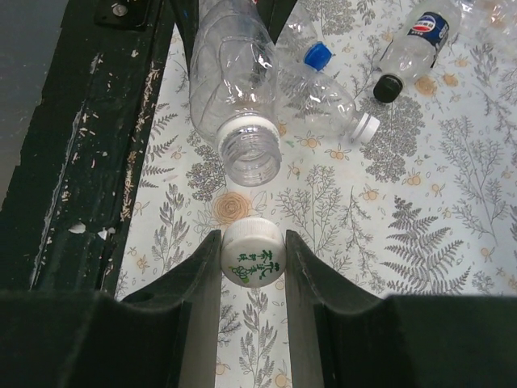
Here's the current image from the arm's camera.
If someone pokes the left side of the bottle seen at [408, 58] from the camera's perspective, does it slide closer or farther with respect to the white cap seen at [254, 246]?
farther
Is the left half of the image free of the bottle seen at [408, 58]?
yes
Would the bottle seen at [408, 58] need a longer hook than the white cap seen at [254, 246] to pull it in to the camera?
yes
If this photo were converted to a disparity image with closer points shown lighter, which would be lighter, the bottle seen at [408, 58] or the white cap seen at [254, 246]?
the white cap
